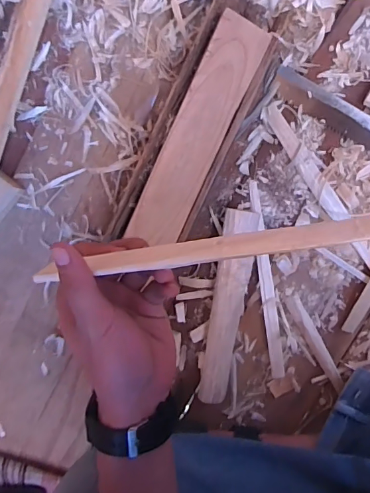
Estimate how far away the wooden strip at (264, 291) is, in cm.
56.1
